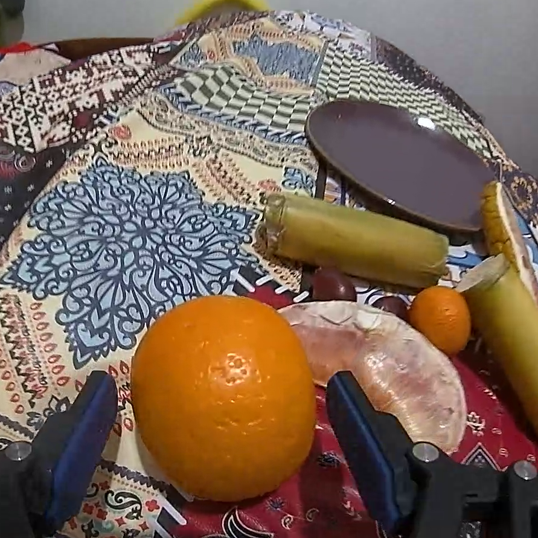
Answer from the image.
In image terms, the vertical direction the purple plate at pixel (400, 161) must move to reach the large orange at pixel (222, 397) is down.
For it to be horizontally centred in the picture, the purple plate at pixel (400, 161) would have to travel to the left.
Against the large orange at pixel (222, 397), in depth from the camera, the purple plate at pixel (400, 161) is farther.
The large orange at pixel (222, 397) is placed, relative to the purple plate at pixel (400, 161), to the left in this shot.
